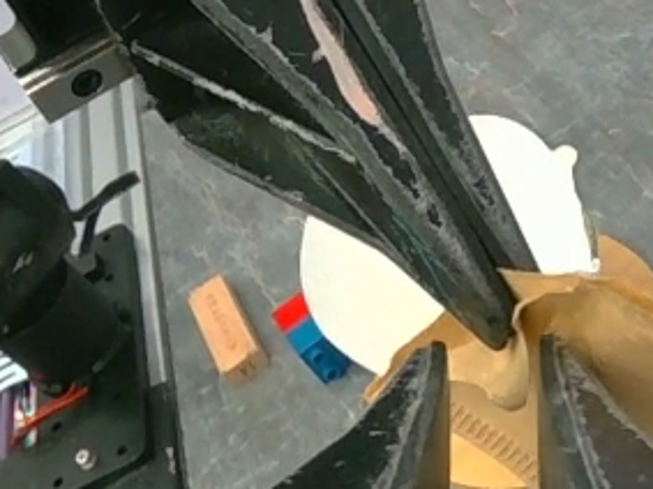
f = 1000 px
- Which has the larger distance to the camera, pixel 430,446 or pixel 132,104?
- Pixel 132,104.
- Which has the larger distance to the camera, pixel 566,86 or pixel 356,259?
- Pixel 566,86.
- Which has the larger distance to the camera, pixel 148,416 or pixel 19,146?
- Pixel 19,146.
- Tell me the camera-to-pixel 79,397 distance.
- 61.5 centimetres.
